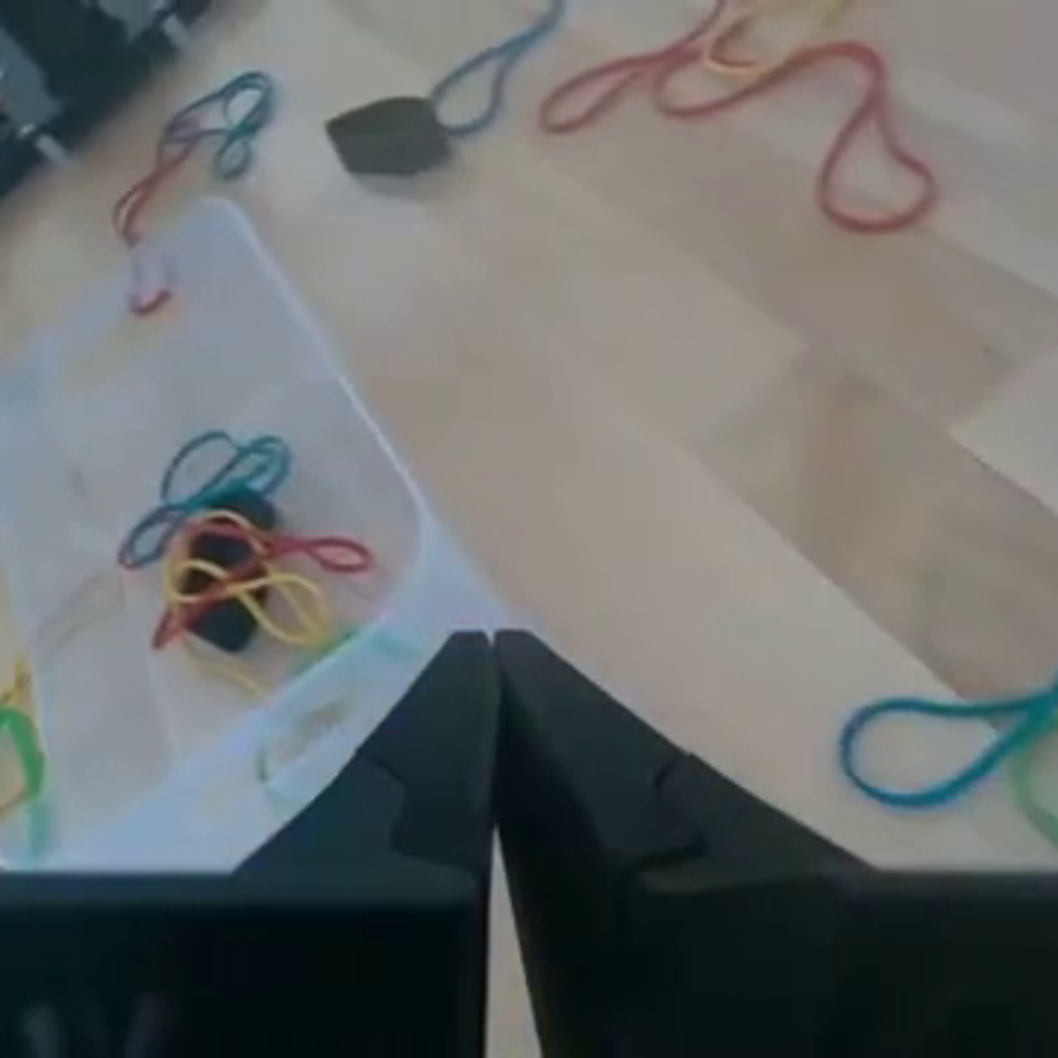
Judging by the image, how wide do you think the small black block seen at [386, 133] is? Something like 3.3 centimeters.
